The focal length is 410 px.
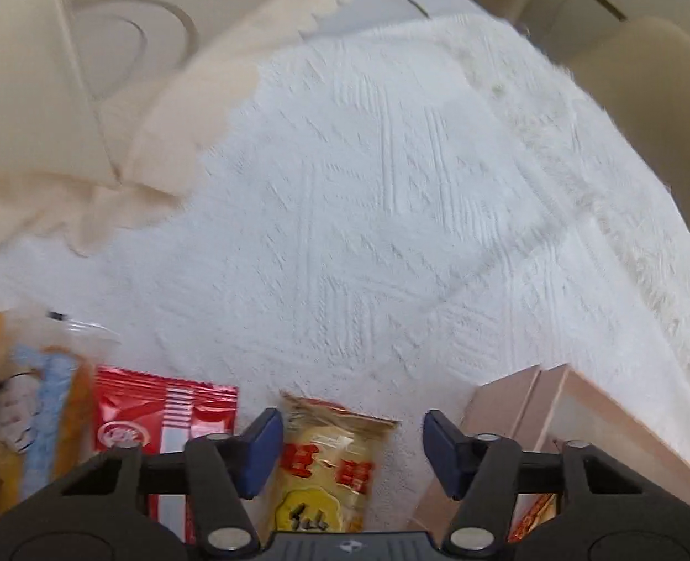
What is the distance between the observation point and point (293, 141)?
0.229 m

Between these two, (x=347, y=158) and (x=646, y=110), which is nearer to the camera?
(x=347, y=158)

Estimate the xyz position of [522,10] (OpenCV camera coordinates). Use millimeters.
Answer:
(469, -750, 863)

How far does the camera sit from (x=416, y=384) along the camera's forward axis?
18.8cm

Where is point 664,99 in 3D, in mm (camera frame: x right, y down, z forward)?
(561, -345, 515)

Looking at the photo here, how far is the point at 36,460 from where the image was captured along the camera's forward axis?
4.46 inches

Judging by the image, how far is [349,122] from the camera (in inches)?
9.58

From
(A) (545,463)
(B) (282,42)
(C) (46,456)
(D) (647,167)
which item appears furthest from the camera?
(D) (647,167)

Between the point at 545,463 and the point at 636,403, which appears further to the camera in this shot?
the point at 636,403

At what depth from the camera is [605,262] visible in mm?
248

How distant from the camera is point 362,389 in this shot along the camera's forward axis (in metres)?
0.182

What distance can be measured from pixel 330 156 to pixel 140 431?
17.4cm

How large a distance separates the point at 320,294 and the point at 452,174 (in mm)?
117

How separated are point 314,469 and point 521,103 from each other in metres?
0.312

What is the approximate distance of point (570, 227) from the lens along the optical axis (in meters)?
0.251

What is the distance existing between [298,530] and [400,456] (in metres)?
0.060

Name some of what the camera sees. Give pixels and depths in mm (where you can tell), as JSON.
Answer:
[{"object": "red packet", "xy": [163, 423], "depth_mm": 150}, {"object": "beige mesh food cover", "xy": [14, 85]}, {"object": "gold packet", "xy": [329, 472], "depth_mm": 148}, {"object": "open pink box", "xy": [594, 423], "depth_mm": 139}]

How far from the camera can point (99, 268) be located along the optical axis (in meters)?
0.179
